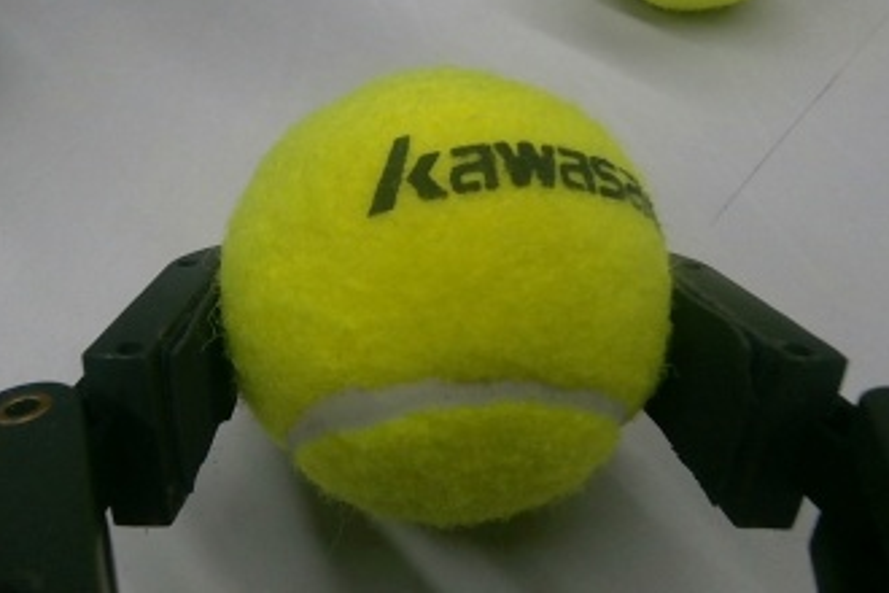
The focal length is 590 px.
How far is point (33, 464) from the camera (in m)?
0.056
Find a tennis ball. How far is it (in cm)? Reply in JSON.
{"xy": [445, 270], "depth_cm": 5.9}
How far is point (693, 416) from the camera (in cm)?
8.0
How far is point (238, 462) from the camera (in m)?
0.109
